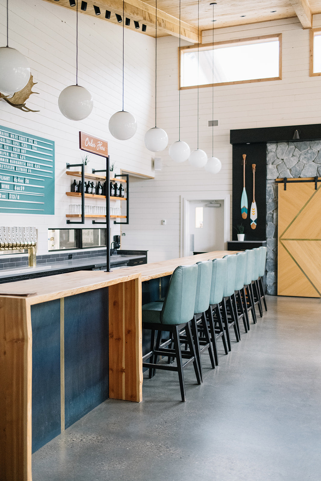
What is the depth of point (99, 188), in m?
6.949
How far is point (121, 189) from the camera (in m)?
7.656
